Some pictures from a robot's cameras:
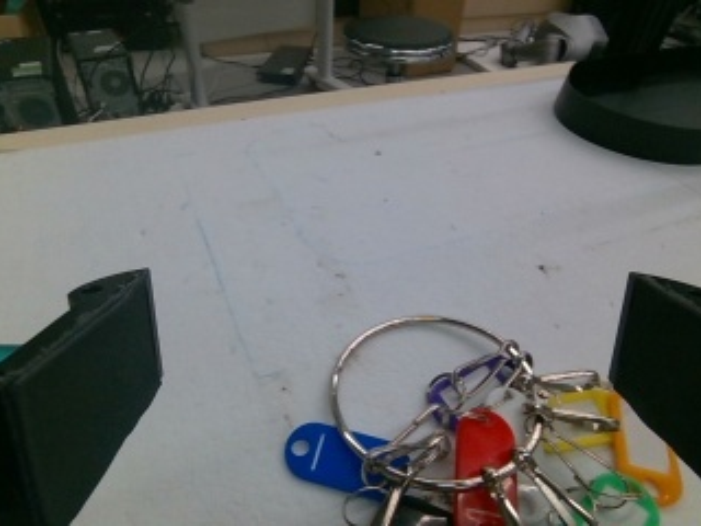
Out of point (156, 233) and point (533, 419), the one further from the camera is point (156, 233).
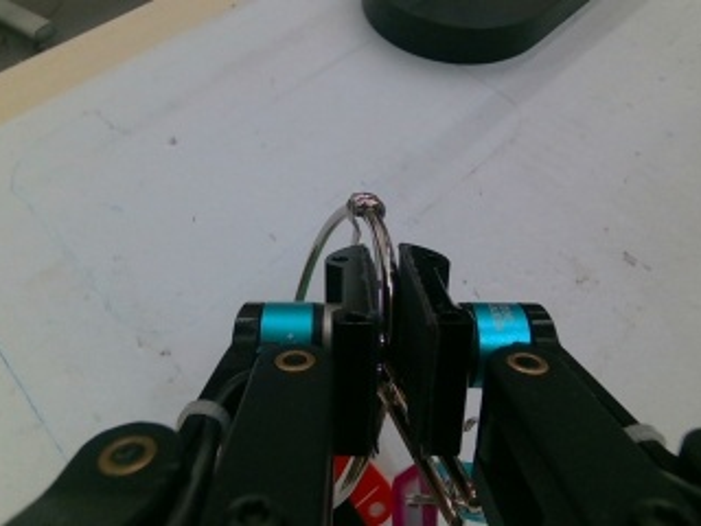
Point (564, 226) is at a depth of 28.0 cm.
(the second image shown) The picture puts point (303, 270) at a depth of 26.1 cm.
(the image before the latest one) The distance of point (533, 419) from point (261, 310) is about 13.2 cm.
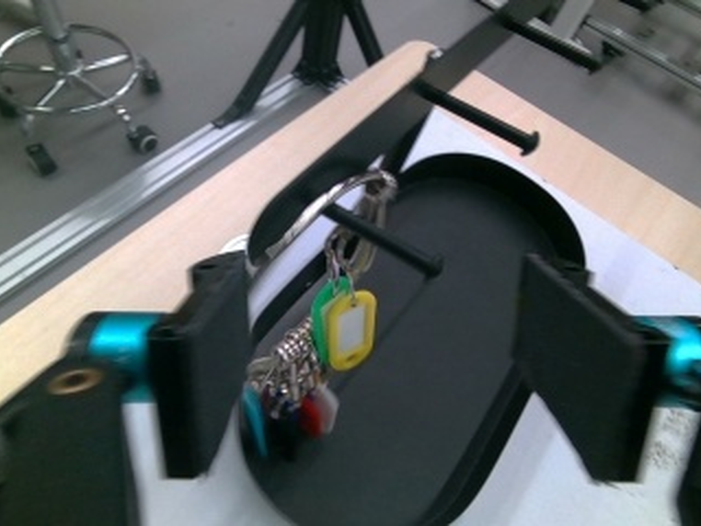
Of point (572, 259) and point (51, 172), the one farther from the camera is point (51, 172).
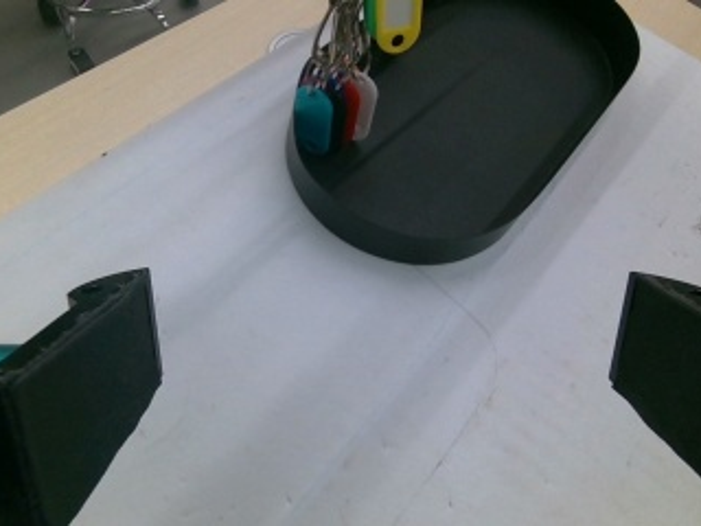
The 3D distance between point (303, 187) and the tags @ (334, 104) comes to 4.7 cm.
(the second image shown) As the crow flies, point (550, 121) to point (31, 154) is 34.3 cm.
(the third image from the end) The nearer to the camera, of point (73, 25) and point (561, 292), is point (561, 292).
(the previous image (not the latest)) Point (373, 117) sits 14.2 cm from the camera.
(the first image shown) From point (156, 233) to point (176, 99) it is 177.5 cm.
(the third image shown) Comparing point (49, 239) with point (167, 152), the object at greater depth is point (167, 152).
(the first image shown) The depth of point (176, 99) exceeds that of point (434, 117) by 141.5 cm.
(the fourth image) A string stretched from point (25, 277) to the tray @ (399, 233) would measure 18.6 cm.
